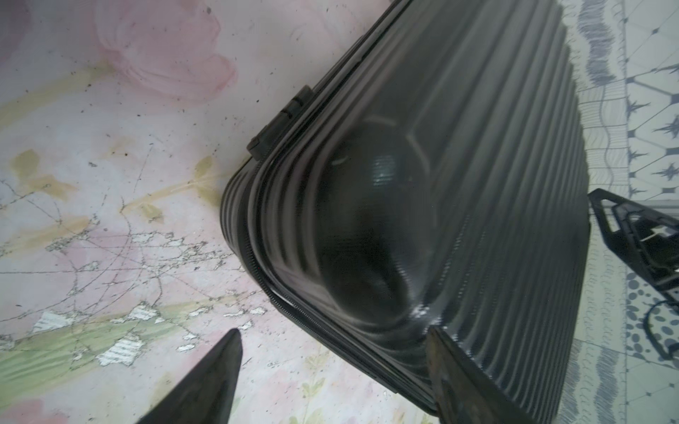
what is distance of pixel (271, 47) to the camera
[mm] No need to be exact. 284 mm.
What is the distance between pixel (436, 82) and pixel (144, 122), measured point to point (mm)? No need to be exact. About 239 mm apart.
What depth would a depth sensor at the camera report for pixel (436, 82) (mm)? No need to be exact. Its depth is about 121 mm.
Tell me the distance from the viewpoint to pixel (460, 39). [mm] No need to be exact. Depth: 137 mm.
From where this photo was taken, how far away is pixel (117, 221) (mm)? No need to be exact. It's 200 mm away.
Which is more close to camera, pixel (268, 390) or pixel (546, 192)? Pixel (546, 192) sits closer.
How much is the distance from pixel (546, 192) to pixel (271, 47) (mm)? No need to be exact. Best guess: 318 mm.
